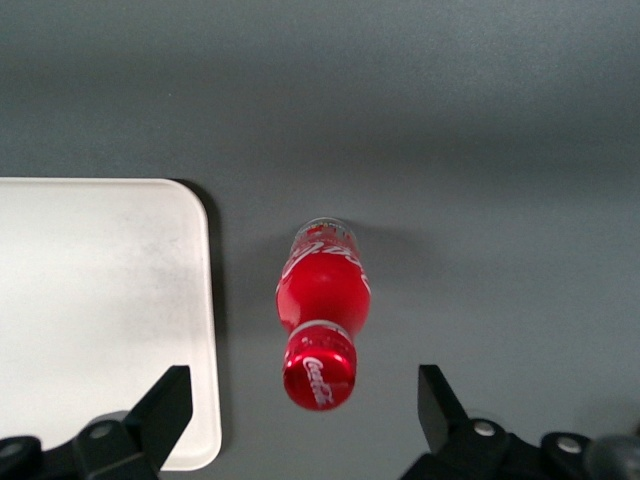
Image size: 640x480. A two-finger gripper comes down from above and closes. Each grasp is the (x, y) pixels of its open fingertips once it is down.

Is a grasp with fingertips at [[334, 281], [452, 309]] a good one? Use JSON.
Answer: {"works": false, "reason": "slips"}

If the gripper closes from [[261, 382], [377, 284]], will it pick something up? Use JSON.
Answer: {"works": true}

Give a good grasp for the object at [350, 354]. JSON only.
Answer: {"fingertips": [[257, 337], [379, 338]]}

